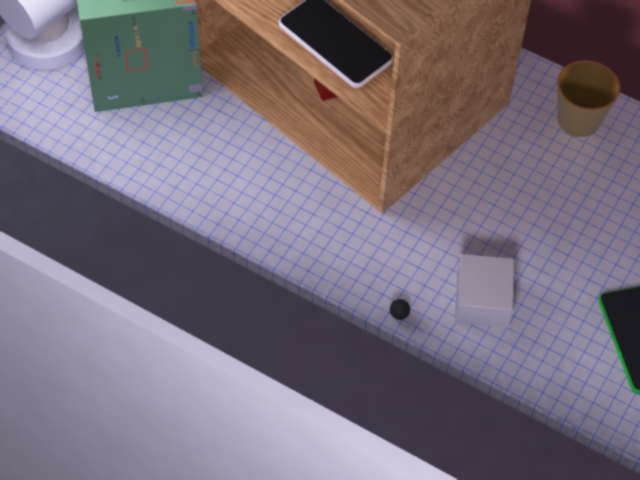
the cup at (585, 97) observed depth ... 7.3 ft.
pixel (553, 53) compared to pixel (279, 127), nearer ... Pixel (279, 127).
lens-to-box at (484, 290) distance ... 6.6 ft.
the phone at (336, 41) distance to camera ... 6.7 ft.
